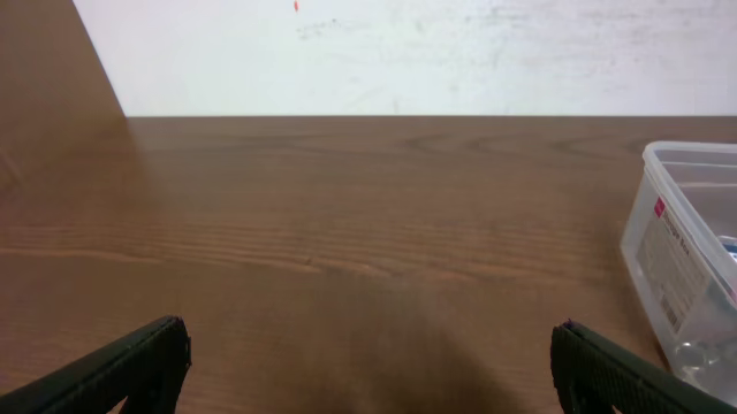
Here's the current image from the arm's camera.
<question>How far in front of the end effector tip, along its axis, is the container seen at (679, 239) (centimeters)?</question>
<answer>12.4</answer>
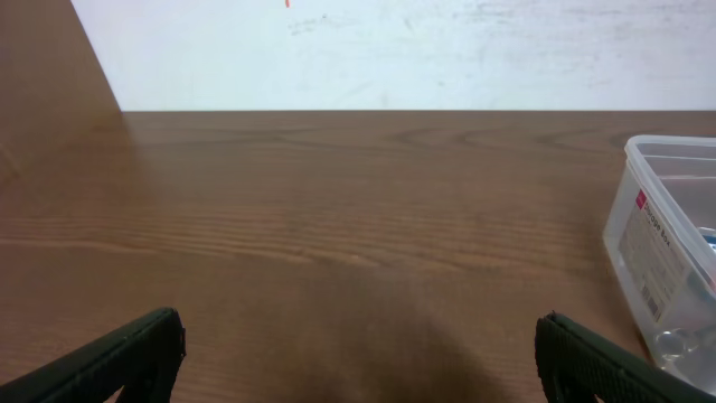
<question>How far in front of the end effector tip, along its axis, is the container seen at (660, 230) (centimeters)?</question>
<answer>12.3</answer>
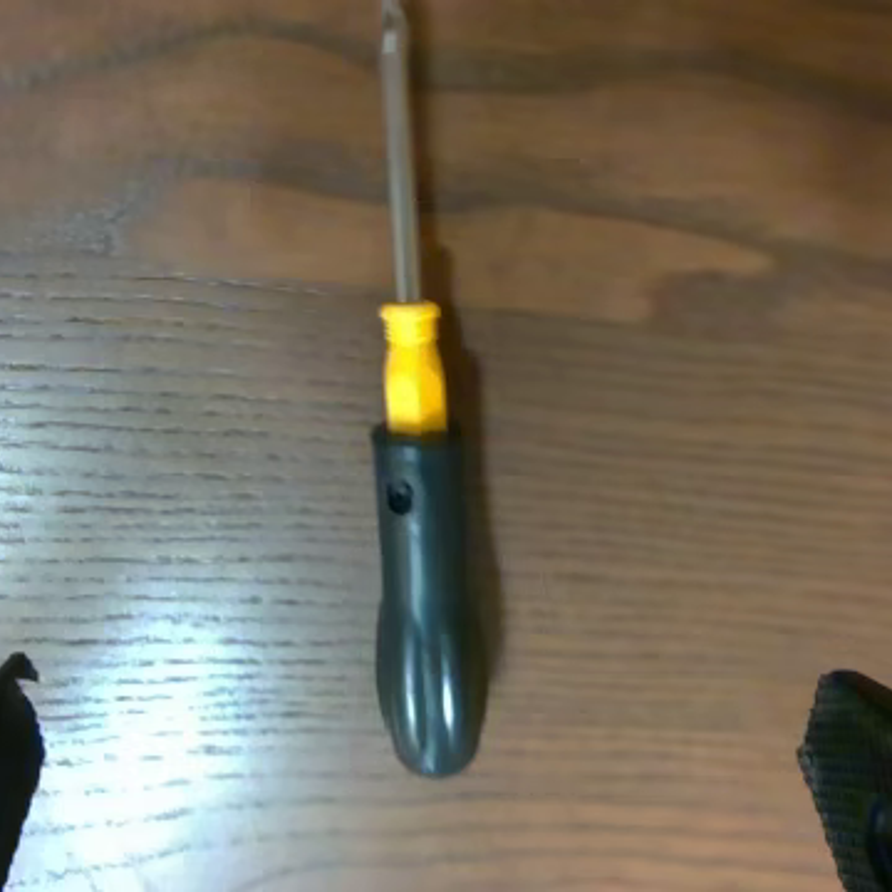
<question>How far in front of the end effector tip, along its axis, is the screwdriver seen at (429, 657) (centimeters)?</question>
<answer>5.6</answer>
